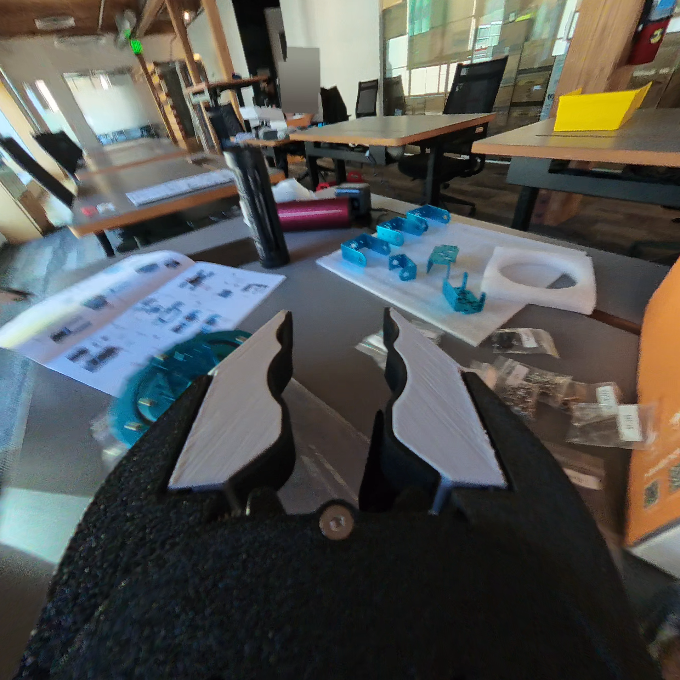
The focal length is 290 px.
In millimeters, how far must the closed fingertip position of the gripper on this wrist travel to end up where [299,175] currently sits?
4721

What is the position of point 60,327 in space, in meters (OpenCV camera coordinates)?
(-0.421, -0.019, 0.430)

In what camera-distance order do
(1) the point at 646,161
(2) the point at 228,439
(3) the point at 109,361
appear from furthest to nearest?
(1) the point at 646,161 > (3) the point at 109,361 > (2) the point at 228,439

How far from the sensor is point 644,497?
0.172 m

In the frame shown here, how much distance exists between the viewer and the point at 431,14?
11.737 ft

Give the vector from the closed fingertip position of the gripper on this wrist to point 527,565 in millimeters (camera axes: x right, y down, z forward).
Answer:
(31, 52, -106)

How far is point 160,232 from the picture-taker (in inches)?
53.61

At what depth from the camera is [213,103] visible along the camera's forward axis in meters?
3.630

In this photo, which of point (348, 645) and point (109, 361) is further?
point (109, 361)

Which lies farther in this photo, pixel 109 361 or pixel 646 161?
pixel 646 161

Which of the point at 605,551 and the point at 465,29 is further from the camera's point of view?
the point at 465,29

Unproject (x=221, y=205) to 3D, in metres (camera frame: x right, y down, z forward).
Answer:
(-0.458, -0.518, 1.103)

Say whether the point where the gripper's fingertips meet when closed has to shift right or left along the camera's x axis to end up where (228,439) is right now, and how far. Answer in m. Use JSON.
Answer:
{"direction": "left", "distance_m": 0.027}

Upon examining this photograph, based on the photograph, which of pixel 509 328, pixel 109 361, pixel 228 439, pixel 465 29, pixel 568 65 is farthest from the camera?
pixel 465 29

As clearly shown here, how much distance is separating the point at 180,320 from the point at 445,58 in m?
5.127

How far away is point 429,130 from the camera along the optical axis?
1454 mm

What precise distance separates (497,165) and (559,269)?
4180 mm

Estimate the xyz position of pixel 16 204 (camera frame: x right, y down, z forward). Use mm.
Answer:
(-3806, -1596, 3352)

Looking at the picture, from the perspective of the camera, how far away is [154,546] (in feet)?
0.169

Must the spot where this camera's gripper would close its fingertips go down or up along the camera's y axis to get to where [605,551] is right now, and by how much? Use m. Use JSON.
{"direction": "down", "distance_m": 0.053}

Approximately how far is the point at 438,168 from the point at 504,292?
168.8cm

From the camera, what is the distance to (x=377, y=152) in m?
1.578

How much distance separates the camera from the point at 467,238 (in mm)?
504

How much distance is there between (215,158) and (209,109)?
2779mm

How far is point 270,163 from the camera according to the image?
11.704 ft

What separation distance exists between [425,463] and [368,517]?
0.064 feet

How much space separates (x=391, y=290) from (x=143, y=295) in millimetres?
418
